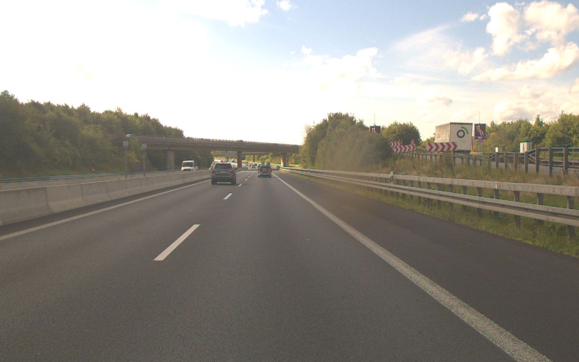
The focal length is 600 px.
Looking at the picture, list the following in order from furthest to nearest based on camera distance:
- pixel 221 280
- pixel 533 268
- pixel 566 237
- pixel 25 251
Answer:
pixel 566 237, pixel 25 251, pixel 533 268, pixel 221 280

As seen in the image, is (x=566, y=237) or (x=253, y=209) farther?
(x=253, y=209)

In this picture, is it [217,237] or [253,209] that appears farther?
[253,209]

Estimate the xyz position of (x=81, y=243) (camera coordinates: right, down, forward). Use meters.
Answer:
(-4.07, 1.15, 11.76)

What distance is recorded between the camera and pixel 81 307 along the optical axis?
643 cm

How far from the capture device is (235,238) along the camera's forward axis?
493 inches

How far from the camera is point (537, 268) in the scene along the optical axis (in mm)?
9431

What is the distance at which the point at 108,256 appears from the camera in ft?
32.8

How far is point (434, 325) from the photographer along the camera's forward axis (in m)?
6.11

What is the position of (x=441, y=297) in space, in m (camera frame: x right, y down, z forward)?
(1.79, 1.32, 7.17)

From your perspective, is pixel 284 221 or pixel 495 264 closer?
pixel 495 264

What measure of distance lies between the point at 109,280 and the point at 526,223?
1125cm

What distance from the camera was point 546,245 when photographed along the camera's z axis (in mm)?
12184

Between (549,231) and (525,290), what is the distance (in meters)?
6.34

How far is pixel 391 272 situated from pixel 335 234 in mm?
4665

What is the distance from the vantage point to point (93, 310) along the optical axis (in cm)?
635

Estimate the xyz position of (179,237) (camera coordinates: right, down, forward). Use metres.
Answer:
(-2.35, 1.14, 12.83)

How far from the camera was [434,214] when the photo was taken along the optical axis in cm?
2030

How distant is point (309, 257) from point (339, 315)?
12.5ft

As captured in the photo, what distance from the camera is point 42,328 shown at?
18.4 feet

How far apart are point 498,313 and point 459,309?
0.40 m

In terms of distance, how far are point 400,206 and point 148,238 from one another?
44.8ft

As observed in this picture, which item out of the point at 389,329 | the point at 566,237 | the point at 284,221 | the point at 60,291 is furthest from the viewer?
the point at 284,221
